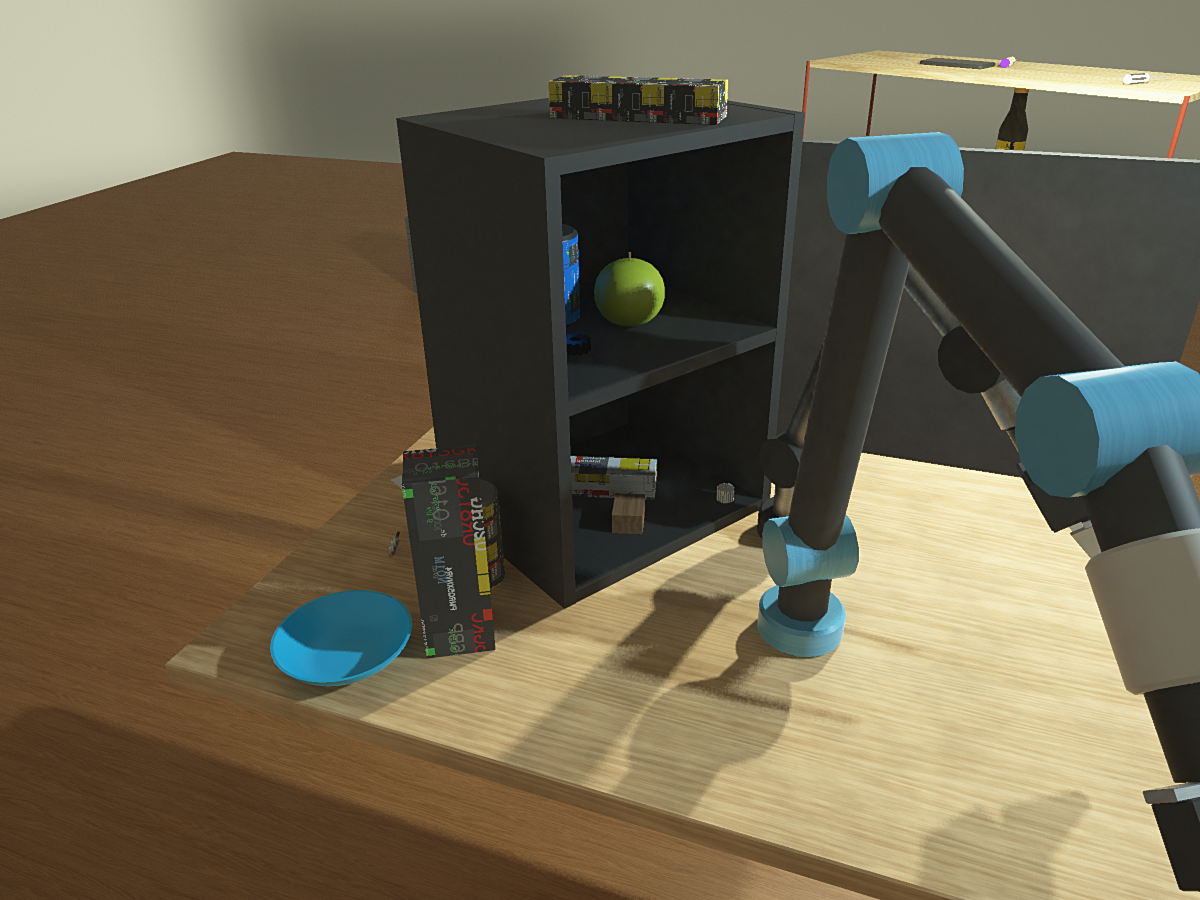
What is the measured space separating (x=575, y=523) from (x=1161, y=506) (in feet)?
2.461

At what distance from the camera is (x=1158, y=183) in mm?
1336

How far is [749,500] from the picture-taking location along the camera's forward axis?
1.186 metres

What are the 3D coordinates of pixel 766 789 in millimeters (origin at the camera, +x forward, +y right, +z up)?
(804, 148, -301)

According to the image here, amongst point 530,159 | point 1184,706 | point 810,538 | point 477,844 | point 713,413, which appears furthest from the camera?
point 477,844

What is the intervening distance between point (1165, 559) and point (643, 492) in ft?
2.510

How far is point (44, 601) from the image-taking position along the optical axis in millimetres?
2132

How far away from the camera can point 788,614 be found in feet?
3.121

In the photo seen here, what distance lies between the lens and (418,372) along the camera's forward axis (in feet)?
10.599

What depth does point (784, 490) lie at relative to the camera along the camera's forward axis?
1.094m

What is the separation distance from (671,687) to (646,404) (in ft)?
1.677

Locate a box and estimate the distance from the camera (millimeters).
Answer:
(448,549), 894 millimeters

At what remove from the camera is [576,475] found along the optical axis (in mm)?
1184

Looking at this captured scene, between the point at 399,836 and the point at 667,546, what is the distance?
2.722 feet

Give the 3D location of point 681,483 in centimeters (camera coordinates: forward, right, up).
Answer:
(122.6, 11.0, -4.5)

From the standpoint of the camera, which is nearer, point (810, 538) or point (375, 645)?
point (810, 538)

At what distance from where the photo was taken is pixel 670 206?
114.9 cm

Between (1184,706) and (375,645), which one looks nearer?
(1184,706)

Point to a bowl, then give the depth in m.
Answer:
(341, 637), 0.983 m
